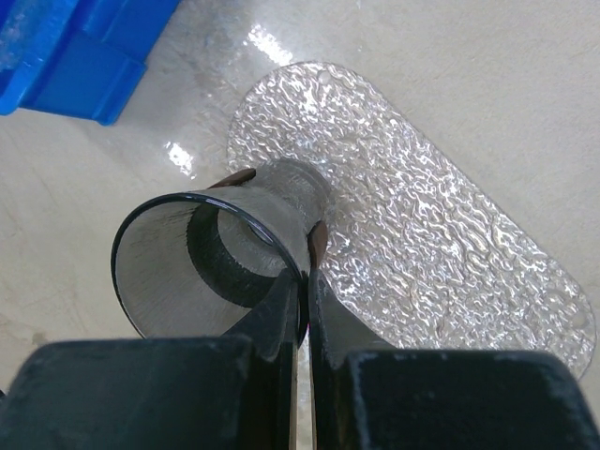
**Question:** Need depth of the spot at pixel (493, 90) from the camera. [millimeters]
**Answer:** 227 mm.

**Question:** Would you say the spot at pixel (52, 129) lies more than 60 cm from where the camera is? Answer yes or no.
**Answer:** No.

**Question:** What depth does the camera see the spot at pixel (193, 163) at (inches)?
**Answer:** 11 in.

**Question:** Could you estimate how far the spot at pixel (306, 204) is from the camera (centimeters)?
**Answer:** 19 cm.

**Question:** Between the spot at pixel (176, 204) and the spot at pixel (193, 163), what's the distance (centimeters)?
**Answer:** 13 cm.

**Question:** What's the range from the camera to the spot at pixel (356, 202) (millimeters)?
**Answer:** 251 mm.

